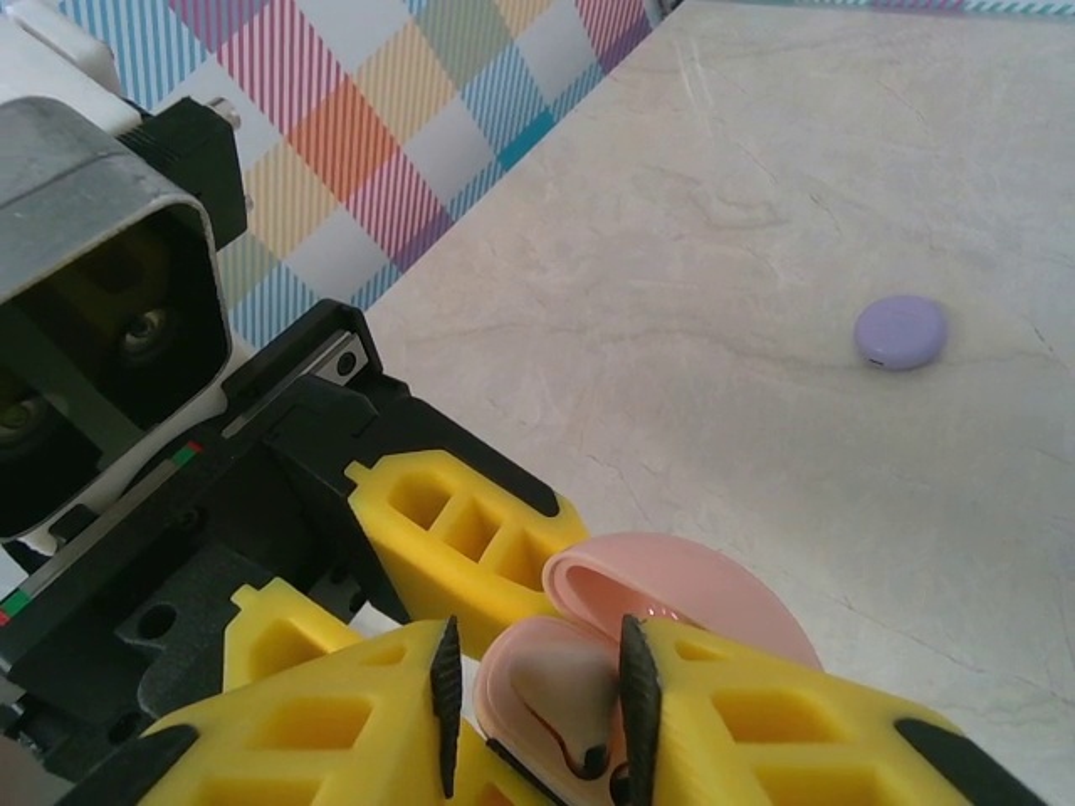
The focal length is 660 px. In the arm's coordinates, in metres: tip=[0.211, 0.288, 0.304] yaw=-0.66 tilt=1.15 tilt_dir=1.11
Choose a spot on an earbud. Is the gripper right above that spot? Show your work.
Earbud: pixel (568, 684)
Going straight down, the gripper lands at: (558, 666)
Offset right in the picture ~ 0.000 m
Offset up in the picture ~ -0.002 m
Picture right, in the arm's axes = (cos(yaw), sin(yaw)) = (cos(-0.66), sin(-0.66)) = (0.790, -0.613)
Picture up, in the arm's axes = (-sin(yaw), cos(yaw)) = (0.613, 0.790)
Move = offset right * picture right + offset up * picture up = 0.000 * (0.790, -0.613) + (-0.002) * (0.613, 0.790) = (-0.001, -0.002) m
Target = tip + move = (0.211, 0.288) + (-0.001, -0.002) = (0.210, 0.286) m
Length of the move = sqrt((-0.001)**2 + (-0.002)**2) = 0.002 m
Lined up (within 0.02 m)? 0.002 < 0.02, so yes
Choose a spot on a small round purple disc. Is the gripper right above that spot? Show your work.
Small round purple disc: pixel (901, 331)
Going straight down, the gripper lands at: (558, 666)
Offset right in the picture ~ 0.121 m
Offset up in the picture ~ 0.243 m
Picture right, in the arm's axes = (cos(yaw), sin(yaw)) = (cos(-0.66), sin(-0.66)) = (0.790, -0.613)
Picture up, in the arm's axes = (-sin(yaw), cos(yaw)) = (0.613, 0.790)
Move = offset right * picture right + offset up * picture up = 0.121 * (0.790, -0.613) + 0.243 * (0.613, 0.790) = (0.245, 0.118) m
Target = tip + move = (0.211, 0.288) + (0.245, 0.118) = (0.456, 0.406) m
Length of the move = sqrt(0.245**2 + 0.118**2) = 0.272 m
Lined up (within 0.02 m)? 0.272 >= 0.02, so no
